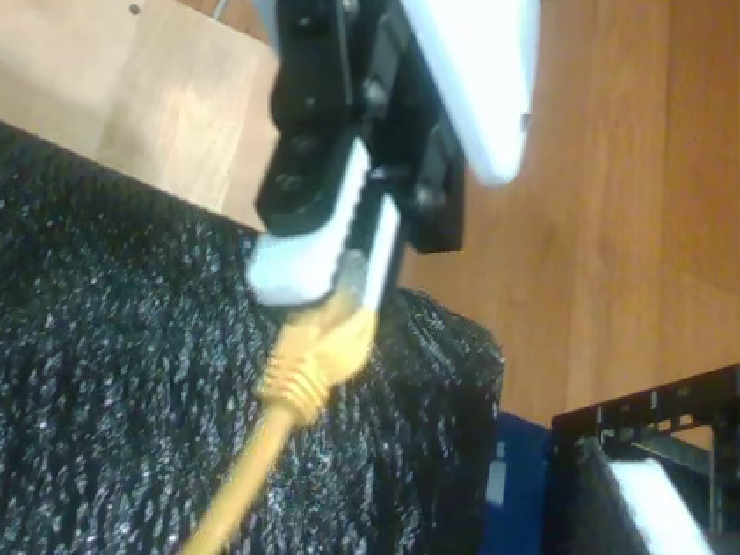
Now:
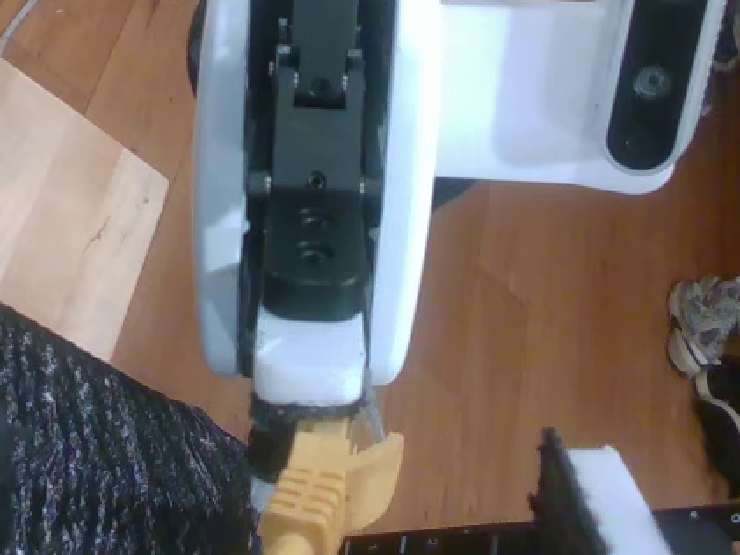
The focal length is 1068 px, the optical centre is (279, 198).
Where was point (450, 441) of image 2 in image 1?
[737, 345]
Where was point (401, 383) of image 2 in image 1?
[670, 294]
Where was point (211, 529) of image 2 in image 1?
[452, 400]
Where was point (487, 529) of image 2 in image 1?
[736, 365]
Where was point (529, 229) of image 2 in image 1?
out of view
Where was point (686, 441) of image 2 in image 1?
out of view
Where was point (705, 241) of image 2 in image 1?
out of view
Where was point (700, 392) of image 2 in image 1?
out of view
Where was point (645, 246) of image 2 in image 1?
out of view
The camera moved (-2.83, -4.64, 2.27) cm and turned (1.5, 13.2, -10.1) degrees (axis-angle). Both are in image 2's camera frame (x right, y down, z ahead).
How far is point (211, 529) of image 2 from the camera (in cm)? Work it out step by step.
Same point in image 1: (452, 400)
Lens distortion: small
With the camera's turn undone = (452, 400) rotated by (-1.5, -13.2, 10.1) degrees = (165, 433)
Shift in y = 433 - 529 = -96 px
Pixels from centre = 433 - 198 = 235 px
Depth = (focal length * move down - pixels from centre * move ahead) / shift = (1068 * (-4.64) - 235 * 2.27) / (-96) = (-4955.52 - 533.45) / (-96) = -5488.97 / (-96) = 57.2 cm
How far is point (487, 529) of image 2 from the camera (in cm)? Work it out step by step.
Same point in image 1: (736, 365)
Lens distortion: small
With the camera's turn undone = (736, 365) rotated by (-1.5, -13.2, 10.1) degrees = (434, 434)
Shift in y = 434 - 529 = -95 px
Pixels from centre = 434 - 198 = 236 px
Depth = (focal length * move down - pixels from centre * move ahead) / shift = (1068 * (-4.64) - 236 * 2.27) / (-95) = (-4955.52 - 535.72) / (-95) = -5491.24 / (-95) = 57.8 cm
